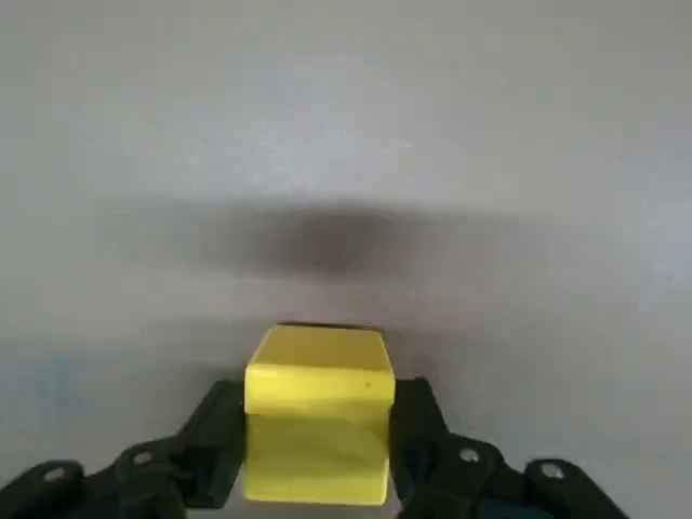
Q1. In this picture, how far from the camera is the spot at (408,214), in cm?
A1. 18.6 cm

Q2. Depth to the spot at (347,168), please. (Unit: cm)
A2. 18.2 cm

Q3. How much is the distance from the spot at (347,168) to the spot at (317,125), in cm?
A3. 2.2 cm

